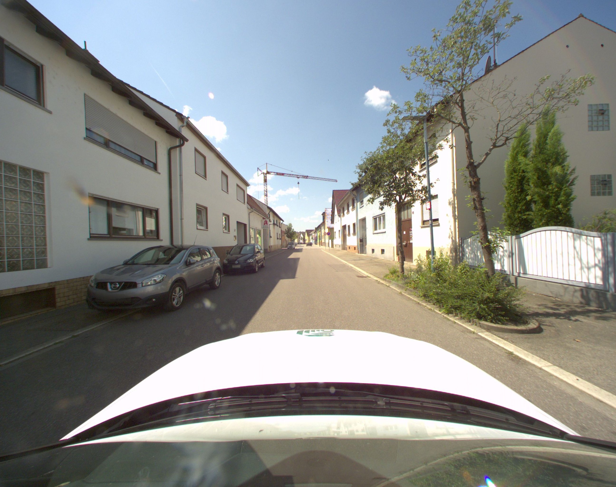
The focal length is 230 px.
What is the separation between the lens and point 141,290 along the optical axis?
4.93 m

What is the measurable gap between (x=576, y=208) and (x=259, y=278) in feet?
41.1

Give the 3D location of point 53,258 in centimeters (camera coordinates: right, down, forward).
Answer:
(-629, 40, 559)

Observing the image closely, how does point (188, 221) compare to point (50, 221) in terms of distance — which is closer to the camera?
point (50, 221)

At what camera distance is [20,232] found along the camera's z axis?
16.6ft

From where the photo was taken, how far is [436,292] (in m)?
5.14

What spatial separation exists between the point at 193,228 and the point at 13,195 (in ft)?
22.7

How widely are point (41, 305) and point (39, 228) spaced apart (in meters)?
1.81

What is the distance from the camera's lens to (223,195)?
54.6 ft

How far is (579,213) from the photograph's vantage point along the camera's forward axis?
8.60m

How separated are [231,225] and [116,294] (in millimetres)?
13682

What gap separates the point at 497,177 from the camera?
868 centimetres

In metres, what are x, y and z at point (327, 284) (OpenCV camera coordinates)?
(0.55, 1.47, 8.16)

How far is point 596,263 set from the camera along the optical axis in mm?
4558

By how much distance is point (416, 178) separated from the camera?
683cm

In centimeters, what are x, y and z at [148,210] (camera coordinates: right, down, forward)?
(-689, -130, 967)

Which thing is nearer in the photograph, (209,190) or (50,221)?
(50,221)

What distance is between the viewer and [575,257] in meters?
4.92

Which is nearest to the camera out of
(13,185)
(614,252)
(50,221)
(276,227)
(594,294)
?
(614,252)

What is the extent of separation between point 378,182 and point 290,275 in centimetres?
552

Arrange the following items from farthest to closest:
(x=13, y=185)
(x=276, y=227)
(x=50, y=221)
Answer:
(x=276, y=227)
(x=50, y=221)
(x=13, y=185)

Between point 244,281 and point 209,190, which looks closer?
point 244,281

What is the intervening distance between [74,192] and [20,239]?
162 cm
